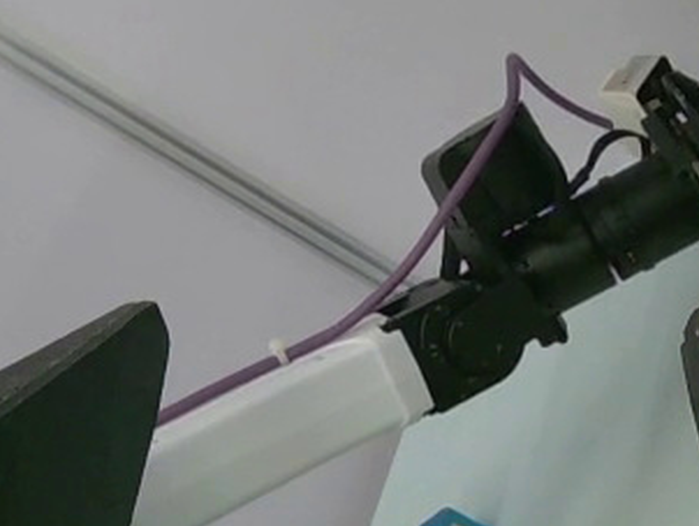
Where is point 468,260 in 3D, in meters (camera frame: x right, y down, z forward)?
(0.065, -0.002, 0.488)

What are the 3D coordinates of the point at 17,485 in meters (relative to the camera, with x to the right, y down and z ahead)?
(-0.036, 0.024, 0.102)

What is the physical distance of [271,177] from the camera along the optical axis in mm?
1096

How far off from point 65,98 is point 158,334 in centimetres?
95.4

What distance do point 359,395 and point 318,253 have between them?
2.220ft

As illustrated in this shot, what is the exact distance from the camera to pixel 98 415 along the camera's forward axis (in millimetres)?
125

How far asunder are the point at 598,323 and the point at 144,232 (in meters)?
0.54

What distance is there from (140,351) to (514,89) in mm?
376

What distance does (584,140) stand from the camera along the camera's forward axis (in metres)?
0.90

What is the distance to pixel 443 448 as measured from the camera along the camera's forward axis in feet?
2.99

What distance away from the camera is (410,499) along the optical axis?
0.92 metres

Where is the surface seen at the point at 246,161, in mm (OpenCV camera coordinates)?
(-120, -122, 1086)

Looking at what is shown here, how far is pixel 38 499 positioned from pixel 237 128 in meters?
0.96

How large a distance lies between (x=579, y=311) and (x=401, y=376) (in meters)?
0.37

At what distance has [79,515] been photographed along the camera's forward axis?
12.0cm

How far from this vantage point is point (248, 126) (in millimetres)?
1033

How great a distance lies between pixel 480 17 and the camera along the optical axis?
81.3 cm

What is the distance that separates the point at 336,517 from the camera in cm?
101.8
